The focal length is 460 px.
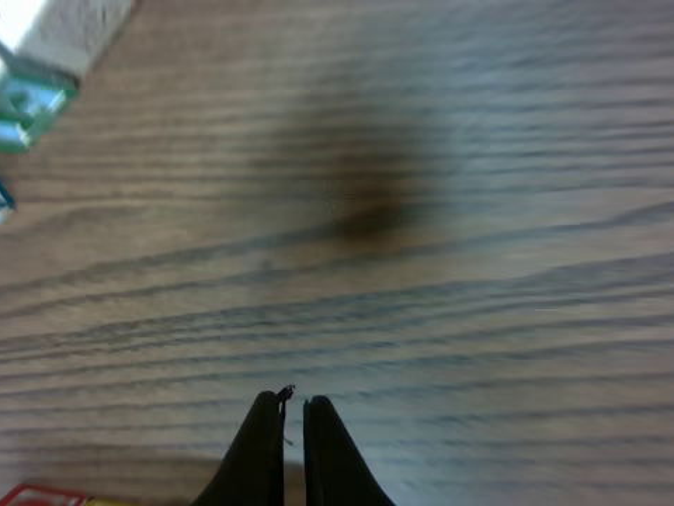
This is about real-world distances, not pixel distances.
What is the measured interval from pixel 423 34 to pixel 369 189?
0.044m

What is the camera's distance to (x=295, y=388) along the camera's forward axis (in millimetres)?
147

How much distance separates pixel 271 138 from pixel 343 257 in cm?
4.2

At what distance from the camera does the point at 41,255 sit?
0.149 meters

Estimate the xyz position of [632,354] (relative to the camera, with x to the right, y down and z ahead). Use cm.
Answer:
(8.3, 2.9, 13.4)

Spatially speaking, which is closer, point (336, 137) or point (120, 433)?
point (336, 137)

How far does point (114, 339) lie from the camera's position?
0.496ft

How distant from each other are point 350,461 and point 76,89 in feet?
0.453

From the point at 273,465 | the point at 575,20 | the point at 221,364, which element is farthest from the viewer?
the point at 221,364

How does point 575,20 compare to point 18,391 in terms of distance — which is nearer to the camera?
point 575,20

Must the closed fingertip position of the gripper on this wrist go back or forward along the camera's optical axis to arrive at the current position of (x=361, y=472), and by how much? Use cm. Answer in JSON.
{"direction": "back", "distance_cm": 3.1}

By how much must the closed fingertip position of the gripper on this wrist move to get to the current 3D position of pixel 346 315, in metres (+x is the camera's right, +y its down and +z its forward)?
(0.009, -0.015, 0.046)

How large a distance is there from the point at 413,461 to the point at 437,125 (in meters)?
0.103

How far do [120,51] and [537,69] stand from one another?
122mm

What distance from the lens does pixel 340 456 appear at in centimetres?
6.8

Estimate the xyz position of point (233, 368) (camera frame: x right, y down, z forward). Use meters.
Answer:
(-0.034, 0.038, 0.148)

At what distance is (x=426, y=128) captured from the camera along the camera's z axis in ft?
0.427

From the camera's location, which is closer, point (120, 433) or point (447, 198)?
point (447, 198)

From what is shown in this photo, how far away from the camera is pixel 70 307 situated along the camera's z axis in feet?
0.495

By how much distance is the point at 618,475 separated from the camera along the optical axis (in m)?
0.140

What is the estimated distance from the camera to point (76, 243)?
147 millimetres

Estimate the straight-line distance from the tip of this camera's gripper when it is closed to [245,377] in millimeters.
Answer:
59

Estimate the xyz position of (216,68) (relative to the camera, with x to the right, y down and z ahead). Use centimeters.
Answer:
(-3.6, -5.5, 13.4)

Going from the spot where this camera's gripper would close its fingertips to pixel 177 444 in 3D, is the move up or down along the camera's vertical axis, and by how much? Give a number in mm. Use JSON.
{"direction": "down", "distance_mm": 32}

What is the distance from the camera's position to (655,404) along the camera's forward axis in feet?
0.445

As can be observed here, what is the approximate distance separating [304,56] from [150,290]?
0.288ft

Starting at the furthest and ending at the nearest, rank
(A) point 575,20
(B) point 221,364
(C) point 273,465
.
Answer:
(B) point 221,364 > (A) point 575,20 > (C) point 273,465
